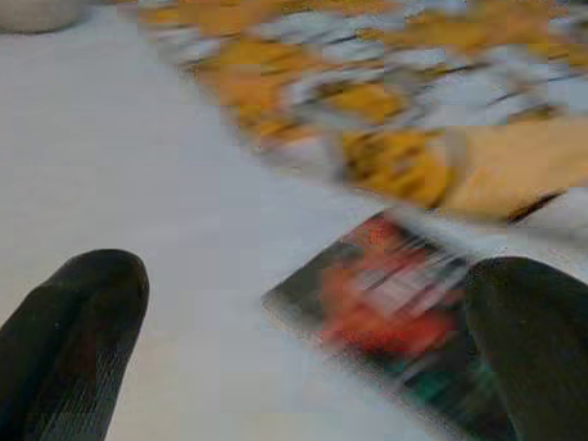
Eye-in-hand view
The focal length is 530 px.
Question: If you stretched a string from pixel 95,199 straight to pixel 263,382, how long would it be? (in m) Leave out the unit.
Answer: 0.258

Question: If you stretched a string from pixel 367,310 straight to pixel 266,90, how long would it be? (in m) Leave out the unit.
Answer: 0.369

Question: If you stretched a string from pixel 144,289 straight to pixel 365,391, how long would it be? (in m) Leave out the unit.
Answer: 0.233

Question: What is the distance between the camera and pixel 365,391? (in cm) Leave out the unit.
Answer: 30.5

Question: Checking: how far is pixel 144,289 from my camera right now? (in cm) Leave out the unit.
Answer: 10.1

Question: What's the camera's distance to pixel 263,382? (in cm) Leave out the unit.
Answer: 31.2

